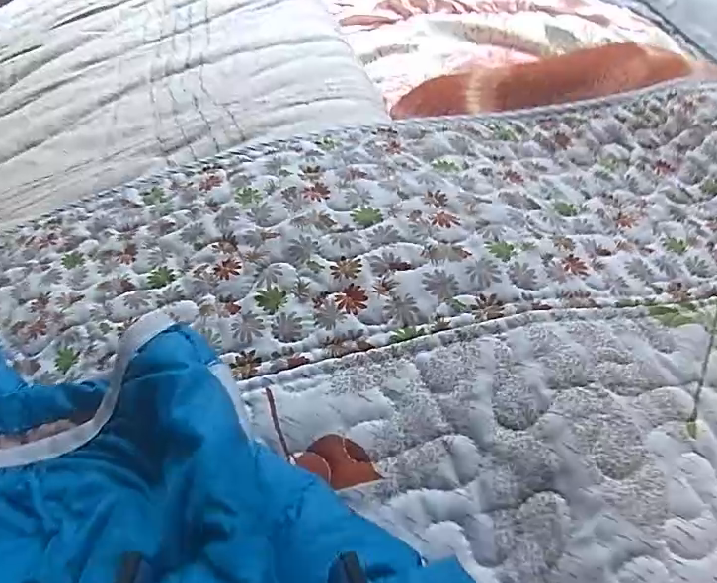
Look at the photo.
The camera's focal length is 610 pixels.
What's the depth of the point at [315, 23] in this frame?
Approximately 18.4 in.
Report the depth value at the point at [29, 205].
Approximately 14.1 in.
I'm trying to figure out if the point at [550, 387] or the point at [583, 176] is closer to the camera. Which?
The point at [550, 387].
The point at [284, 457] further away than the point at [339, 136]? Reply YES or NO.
NO.
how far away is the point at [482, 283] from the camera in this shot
Approximately 9.8 in.
